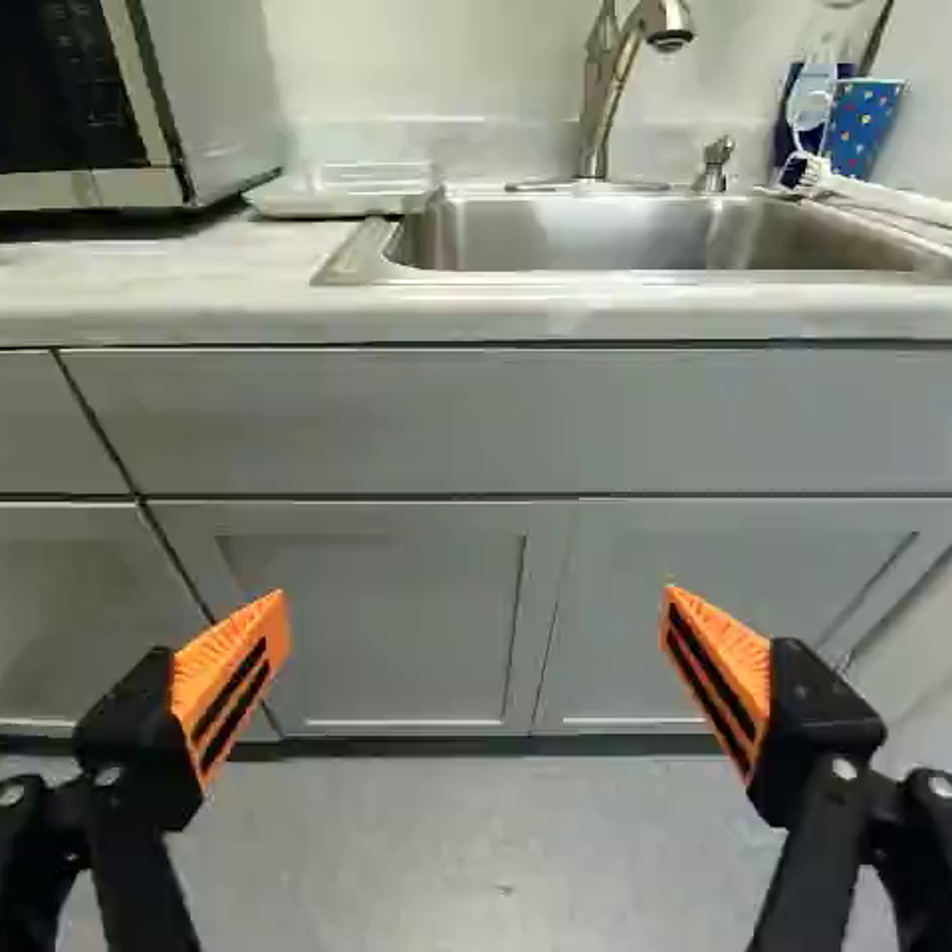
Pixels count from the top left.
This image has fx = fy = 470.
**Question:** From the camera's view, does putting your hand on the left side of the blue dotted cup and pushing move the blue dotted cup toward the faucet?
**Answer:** no

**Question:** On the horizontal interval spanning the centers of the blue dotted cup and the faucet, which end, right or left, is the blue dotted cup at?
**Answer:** right

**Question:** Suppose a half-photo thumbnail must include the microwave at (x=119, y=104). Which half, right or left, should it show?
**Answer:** left

